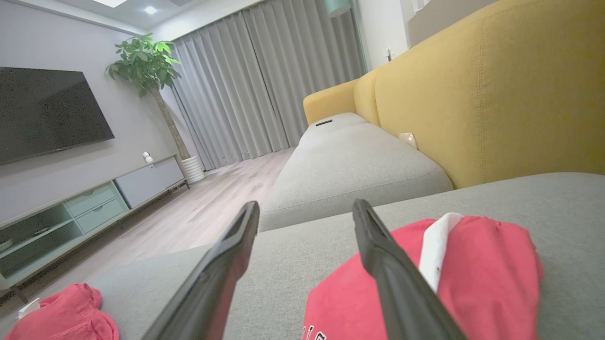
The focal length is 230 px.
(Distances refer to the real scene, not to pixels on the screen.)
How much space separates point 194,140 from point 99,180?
182.4 centimetres

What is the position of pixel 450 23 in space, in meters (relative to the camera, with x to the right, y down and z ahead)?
(0.663, -0.745, 1.016)

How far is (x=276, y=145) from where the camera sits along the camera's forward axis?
3863 mm

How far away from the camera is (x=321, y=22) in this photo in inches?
126.14

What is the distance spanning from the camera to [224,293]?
0.069 metres

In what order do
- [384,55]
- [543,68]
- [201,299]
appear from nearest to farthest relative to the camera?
[201,299] < [543,68] < [384,55]

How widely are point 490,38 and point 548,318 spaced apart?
507 mm

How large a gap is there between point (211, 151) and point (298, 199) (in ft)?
12.317

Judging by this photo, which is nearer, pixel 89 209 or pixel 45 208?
pixel 45 208

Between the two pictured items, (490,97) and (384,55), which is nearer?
(490,97)

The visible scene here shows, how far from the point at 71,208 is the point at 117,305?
6.514 ft

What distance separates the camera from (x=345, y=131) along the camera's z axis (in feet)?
4.567

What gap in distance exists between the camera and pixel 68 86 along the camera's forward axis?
7.049 feet

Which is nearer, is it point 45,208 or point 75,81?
point 45,208

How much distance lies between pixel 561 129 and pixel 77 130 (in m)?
3.206

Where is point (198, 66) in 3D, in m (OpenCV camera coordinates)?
(-1.612, -1.896, 3.559)

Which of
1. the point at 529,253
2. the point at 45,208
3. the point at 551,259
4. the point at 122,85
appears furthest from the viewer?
the point at 122,85

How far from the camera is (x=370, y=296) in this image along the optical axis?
0.612 ft

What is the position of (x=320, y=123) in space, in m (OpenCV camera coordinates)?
(0.159, -0.579, 2.074)

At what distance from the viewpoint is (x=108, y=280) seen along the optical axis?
49.6cm

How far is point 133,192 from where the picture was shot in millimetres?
2262

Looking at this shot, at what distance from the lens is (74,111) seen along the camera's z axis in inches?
84.78

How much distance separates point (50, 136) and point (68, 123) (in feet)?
0.731
